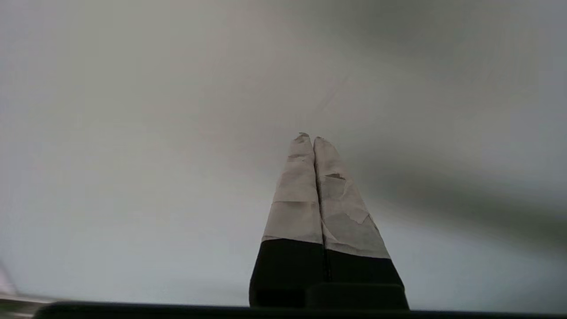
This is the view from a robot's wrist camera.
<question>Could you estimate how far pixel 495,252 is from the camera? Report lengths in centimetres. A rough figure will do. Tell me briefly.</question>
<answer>Its depth is about 46 cm.</answer>
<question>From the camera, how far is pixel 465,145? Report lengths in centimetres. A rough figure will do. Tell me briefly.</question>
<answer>Looks like 31 cm.</answer>
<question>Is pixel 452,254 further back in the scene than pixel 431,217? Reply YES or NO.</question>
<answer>YES</answer>
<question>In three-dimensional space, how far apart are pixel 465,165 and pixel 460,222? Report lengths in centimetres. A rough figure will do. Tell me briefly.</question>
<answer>roughly 12 cm</answer>
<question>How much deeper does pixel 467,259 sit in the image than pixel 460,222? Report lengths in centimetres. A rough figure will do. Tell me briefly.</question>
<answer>About 8 cm further away.</answer>
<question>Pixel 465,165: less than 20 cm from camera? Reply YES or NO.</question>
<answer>NO</answer>
